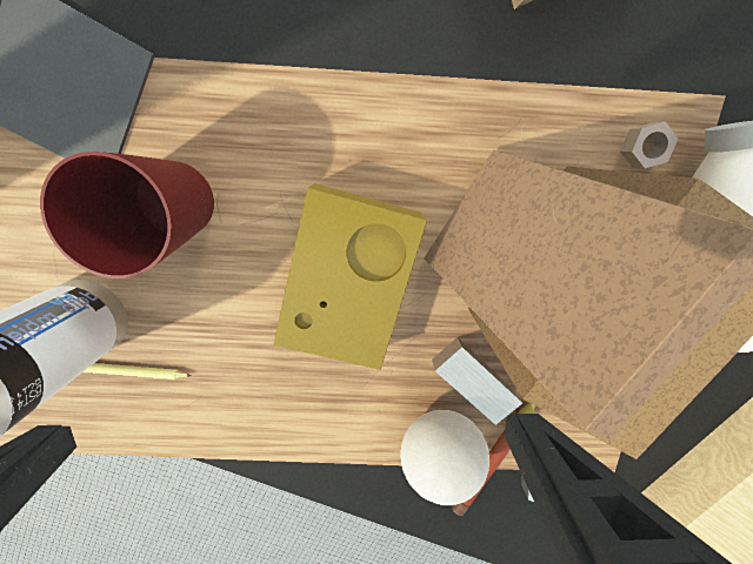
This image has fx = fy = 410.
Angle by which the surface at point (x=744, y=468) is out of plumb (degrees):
0
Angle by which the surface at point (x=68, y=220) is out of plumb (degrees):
4
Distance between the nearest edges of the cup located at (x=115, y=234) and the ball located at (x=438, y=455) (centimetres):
21
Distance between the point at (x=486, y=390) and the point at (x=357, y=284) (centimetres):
13
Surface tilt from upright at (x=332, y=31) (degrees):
90
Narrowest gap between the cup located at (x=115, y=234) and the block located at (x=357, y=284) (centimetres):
6
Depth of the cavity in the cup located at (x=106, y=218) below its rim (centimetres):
8
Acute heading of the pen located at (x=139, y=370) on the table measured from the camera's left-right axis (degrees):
6
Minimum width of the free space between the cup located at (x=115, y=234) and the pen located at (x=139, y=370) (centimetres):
11
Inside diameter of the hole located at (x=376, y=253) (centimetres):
4
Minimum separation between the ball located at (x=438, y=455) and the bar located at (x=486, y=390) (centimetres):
1
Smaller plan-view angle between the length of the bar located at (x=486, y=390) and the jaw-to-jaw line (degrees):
45
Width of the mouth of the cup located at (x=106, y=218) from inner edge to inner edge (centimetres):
6
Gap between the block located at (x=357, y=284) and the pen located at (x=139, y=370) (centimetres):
8
